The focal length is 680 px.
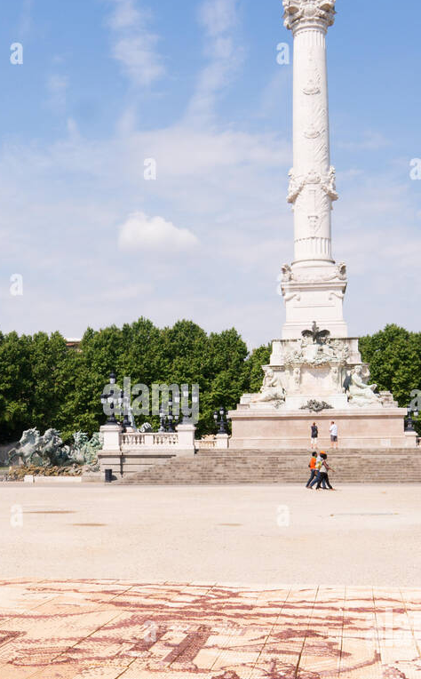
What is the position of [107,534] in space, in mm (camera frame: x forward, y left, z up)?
(12080, 1880, -3587)

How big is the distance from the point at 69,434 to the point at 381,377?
30.9 metres

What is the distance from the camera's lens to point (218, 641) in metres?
4.99

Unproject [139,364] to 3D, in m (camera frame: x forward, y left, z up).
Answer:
(68.22, 7.09, -2.63)

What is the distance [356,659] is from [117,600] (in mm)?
2598

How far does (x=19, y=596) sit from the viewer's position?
6.35 meters

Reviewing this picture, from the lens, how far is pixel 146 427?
41905 mm

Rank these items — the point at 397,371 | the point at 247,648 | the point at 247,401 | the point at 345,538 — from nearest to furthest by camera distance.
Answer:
the point at 247,648 → the point at 345,538 → the point at 247,401 → the point at 397,371

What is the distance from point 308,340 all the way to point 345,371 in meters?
3.06

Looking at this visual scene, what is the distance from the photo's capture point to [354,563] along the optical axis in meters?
9.14

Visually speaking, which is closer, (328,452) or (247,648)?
(247,648)

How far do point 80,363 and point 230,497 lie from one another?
47.5m

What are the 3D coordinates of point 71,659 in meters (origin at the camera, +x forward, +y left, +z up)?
(4.42, 0.96, -2.23)

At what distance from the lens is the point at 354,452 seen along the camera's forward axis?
3517 centimetres

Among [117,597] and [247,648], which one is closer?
[247,648]

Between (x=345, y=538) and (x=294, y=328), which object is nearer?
(x=345, y=538)

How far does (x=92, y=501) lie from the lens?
69.1ft

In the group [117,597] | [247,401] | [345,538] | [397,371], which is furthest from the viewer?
[397,371]

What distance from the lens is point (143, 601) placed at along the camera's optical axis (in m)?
6.30

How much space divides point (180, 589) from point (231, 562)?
91.3 inches

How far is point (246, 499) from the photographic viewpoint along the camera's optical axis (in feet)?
72.1

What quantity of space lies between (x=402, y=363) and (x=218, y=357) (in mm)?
17703

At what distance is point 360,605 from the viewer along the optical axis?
20.6 feet
